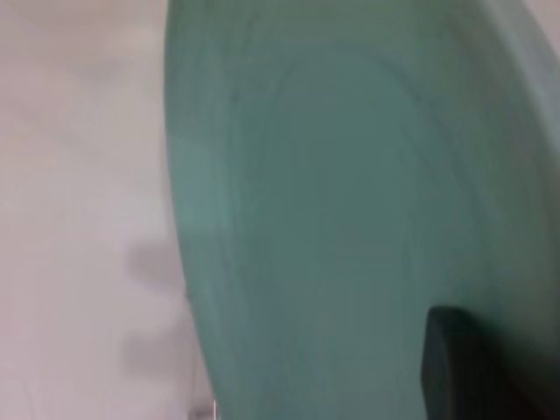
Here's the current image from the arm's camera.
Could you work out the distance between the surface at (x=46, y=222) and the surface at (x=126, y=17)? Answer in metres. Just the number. 0.155
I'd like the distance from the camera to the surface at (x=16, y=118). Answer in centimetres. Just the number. 35.9
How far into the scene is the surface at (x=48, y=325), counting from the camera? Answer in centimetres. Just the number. 35.7
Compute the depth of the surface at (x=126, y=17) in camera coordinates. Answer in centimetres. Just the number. 38.1
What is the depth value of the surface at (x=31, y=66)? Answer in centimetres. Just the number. 36.3
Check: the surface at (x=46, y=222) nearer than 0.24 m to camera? No.
